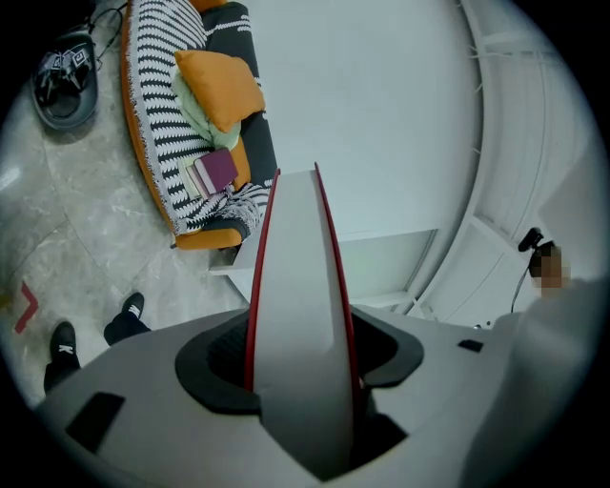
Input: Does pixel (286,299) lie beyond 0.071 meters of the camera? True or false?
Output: True
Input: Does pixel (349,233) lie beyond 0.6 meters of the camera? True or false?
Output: True
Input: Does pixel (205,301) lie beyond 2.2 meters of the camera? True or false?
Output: False
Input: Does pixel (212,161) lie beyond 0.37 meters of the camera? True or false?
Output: True
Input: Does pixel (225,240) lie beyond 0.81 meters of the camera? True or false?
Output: False
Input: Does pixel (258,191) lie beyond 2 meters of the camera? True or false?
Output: False
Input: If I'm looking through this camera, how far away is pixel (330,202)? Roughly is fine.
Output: I'd estimate 1.20 meters.
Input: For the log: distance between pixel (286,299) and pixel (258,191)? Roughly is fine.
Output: Straight line: 0.96 meters.
